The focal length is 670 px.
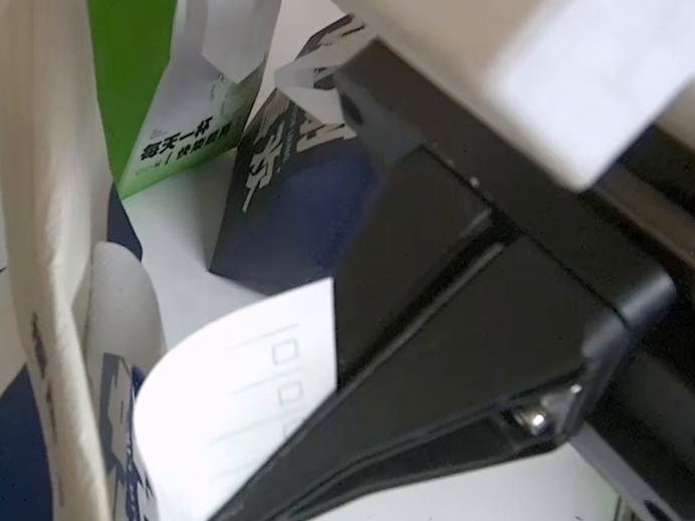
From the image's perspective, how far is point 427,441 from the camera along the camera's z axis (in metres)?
0.13

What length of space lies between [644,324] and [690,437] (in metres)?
0.03

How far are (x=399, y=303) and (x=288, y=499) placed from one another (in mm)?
42

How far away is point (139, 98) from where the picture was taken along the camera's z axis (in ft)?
1.18

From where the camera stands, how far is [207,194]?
18.72 inches

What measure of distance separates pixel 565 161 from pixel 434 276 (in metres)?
0.07

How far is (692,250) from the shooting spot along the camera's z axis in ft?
0.44

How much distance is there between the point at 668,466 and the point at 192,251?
334mm

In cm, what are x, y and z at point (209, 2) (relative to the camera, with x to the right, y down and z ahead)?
(-6.9, -12.0, 32.9)

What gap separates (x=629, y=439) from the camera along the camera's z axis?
0.16 m

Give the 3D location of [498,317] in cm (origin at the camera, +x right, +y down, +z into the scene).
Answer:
(2.5, 1.0, 13.3)

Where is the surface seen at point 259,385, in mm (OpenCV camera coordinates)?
(-17, 22, 128)

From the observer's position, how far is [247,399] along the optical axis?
4.99 inches

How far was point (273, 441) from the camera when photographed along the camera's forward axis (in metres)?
0.13

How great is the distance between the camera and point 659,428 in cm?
15.6

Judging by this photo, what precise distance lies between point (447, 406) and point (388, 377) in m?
0.01

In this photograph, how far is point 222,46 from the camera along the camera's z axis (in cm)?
35.1
